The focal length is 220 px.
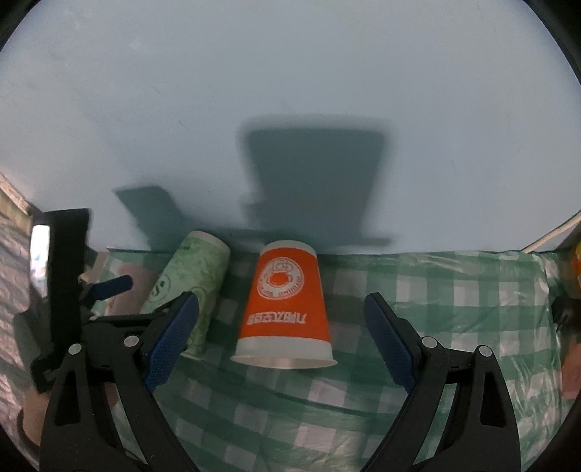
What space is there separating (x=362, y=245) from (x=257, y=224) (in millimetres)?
110

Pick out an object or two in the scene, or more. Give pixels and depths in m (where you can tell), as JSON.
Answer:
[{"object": "orange cup", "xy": [287, 305], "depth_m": 0.163}, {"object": "green cup", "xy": [189, 280], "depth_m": 0.211}, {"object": "green checked cloth", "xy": [418, 283], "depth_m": 0.204}, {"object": "white cable", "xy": [548, 236]}, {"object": "pale blue wall", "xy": [291, 109], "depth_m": 0.109}]

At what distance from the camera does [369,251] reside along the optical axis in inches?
9.18

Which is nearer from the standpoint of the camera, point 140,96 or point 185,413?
point 140,96

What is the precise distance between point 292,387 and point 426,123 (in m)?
0.243

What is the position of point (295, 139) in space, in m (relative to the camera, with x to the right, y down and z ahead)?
(0.008, -0.058, 0.127)

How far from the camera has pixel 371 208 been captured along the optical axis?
0.170 metres

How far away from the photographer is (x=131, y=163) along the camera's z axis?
0.161 meters

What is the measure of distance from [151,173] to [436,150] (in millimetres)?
222

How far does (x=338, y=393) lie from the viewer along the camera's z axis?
0.564 ft

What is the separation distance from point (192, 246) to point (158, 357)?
18.0 cm

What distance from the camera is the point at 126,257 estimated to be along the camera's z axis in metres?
0.360

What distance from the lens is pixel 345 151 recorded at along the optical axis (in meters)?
0.128

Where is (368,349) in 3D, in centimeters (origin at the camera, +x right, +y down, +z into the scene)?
(8.4, 11.0, 18.8)

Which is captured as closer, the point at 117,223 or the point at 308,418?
the point at 308,418

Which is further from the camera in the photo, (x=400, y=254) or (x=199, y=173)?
(x=400, y=254)

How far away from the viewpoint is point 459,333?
16.1 centimetres

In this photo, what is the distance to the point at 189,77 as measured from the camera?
9.4 centimetres
